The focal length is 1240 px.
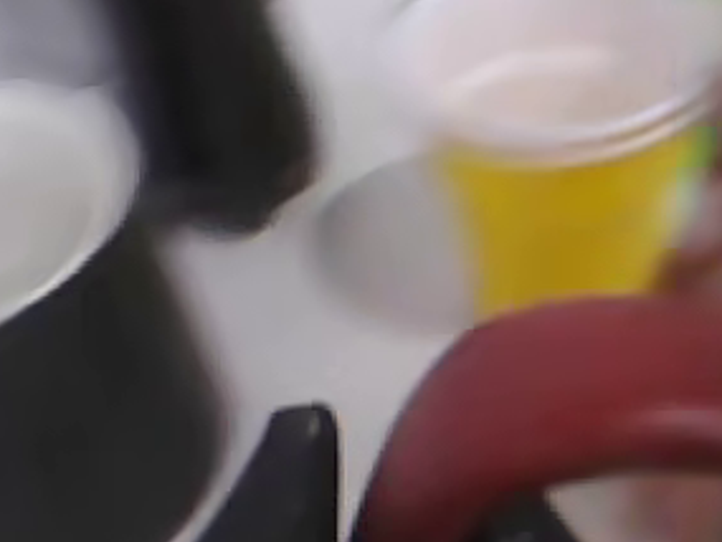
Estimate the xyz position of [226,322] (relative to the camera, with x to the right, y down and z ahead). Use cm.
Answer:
(-3.8, 1.5, 35.7)

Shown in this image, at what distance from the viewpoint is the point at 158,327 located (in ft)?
0.948

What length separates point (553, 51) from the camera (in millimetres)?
304

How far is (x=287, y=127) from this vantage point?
381 mm

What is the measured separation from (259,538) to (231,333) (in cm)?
26.3

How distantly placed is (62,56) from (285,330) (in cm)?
14.4

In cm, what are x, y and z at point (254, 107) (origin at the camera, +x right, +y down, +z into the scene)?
(-3.2, -4.8, 36.6)

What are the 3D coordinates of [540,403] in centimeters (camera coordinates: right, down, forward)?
(1.2, 0.9, 8.6)

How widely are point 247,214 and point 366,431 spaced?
0.086 metres

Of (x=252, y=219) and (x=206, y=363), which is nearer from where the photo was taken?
(x=206, y=363)

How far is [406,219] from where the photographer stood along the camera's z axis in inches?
14.92

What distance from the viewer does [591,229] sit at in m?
0.280

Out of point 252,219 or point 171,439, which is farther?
point 252,219

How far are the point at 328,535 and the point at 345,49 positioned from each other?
367mm

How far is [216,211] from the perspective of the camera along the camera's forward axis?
375 mm

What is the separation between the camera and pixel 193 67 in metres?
0.349

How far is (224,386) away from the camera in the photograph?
0.338 meters

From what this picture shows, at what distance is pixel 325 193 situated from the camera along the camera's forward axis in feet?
1.283

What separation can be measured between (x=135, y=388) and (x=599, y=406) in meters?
0.209
